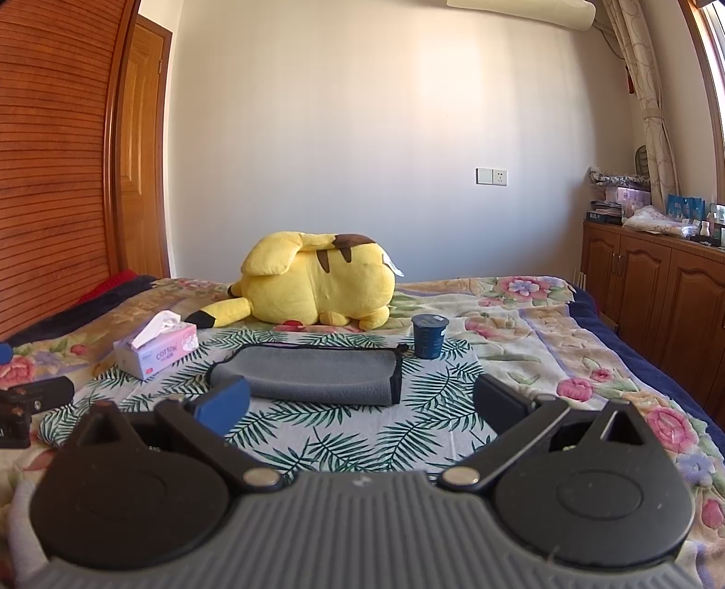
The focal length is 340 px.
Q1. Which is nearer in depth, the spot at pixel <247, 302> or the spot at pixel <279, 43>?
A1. The spot at pixel <247, 302>.

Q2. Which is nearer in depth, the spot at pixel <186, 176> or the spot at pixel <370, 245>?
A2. The spot at pixel <370, 245>.

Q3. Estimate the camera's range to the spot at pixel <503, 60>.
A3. 4.7 feet.

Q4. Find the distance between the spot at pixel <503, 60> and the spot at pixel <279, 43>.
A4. 4.1 feet.

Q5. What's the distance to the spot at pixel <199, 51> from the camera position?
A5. 5.1 feet.

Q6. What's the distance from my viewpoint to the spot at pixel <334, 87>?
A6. 5.2 feet.

